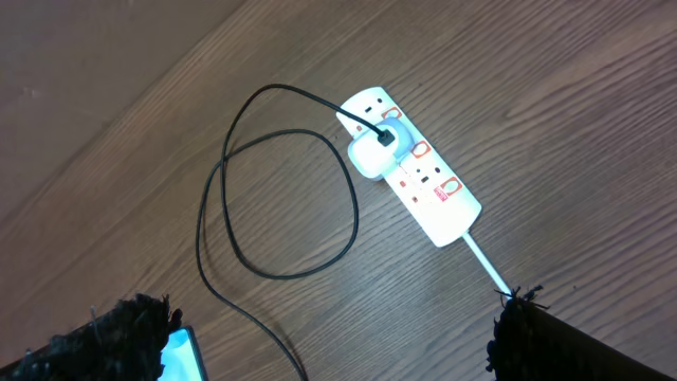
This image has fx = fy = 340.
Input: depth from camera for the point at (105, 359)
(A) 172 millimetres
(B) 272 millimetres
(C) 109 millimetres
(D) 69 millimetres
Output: (D) 69 millimetres
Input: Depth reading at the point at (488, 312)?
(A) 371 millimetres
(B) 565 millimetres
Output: (A) 371 millimetres
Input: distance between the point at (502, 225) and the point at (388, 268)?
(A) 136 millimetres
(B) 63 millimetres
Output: (A) 136 millimetres
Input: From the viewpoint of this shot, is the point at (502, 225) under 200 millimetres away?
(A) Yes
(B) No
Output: (B) No
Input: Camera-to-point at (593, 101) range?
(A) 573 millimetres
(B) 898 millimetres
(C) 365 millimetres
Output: (C) 365 millimetres
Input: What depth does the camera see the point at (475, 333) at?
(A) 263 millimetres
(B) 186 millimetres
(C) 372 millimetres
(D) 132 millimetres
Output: (C) 372 millimetres
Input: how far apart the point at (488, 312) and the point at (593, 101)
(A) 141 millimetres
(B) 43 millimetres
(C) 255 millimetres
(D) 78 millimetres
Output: (C) 255 millimetres
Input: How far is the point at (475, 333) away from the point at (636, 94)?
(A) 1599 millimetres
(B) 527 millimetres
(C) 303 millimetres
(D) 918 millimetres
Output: (C) 303 millimetres
